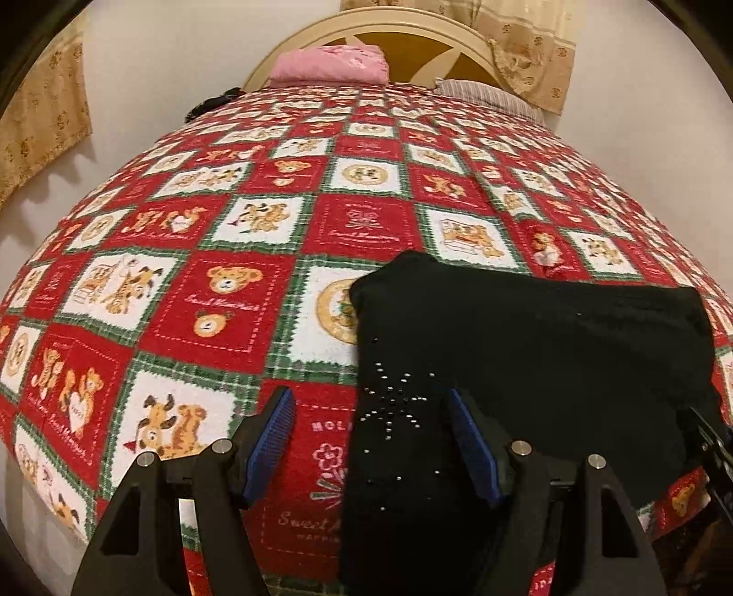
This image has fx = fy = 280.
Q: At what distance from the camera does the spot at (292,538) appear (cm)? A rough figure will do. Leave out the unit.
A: 9
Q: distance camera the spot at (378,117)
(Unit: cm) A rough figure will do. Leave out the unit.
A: 48
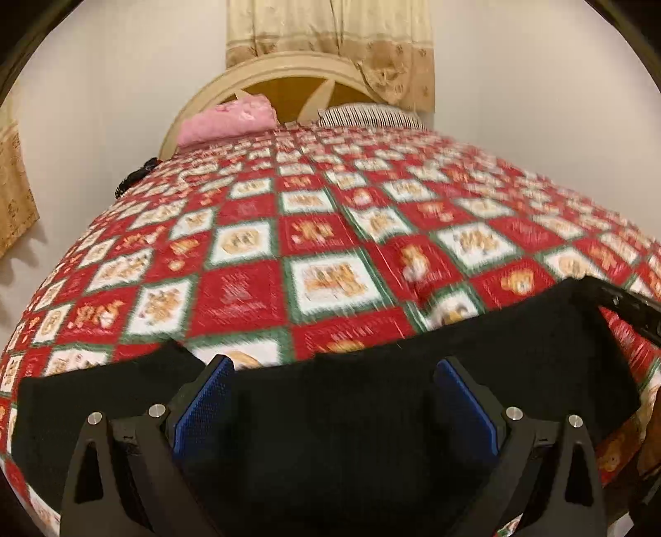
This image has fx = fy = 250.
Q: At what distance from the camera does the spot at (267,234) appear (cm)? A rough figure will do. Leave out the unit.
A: 31
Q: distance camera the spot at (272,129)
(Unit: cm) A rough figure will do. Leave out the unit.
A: 114
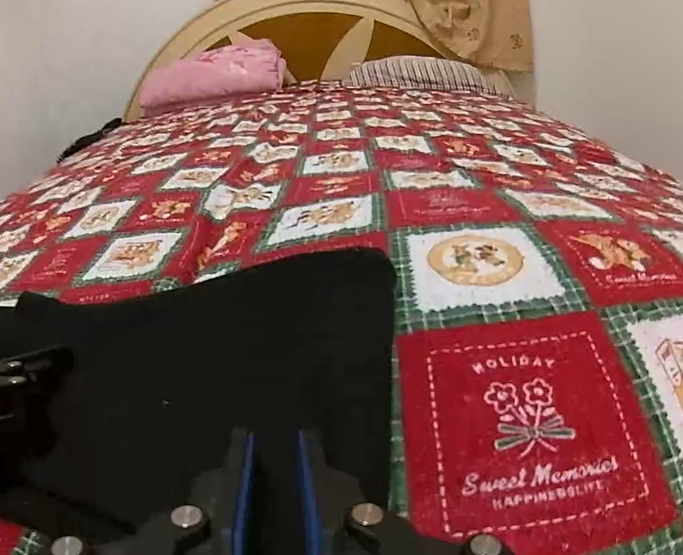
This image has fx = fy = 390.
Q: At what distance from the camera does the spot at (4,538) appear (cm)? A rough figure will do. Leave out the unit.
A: 9
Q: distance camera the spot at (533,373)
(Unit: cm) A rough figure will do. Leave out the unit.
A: 13
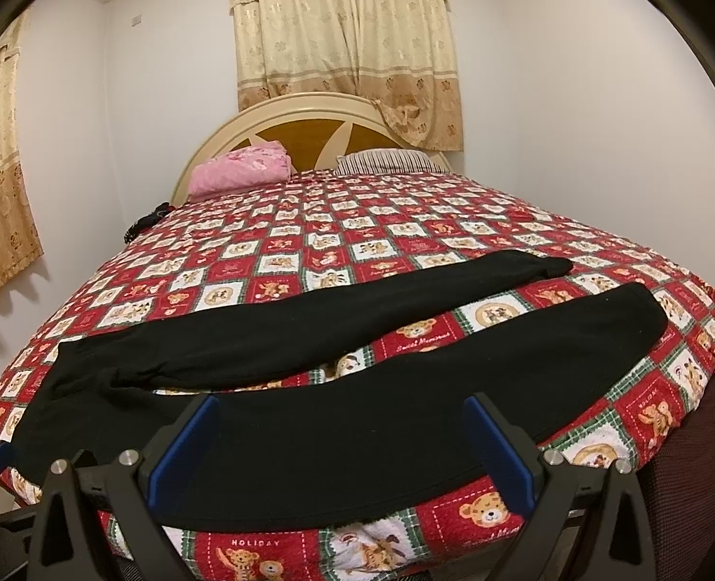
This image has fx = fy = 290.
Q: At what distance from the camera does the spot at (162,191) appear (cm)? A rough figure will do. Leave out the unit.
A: 173
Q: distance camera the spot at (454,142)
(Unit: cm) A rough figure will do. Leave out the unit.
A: 181
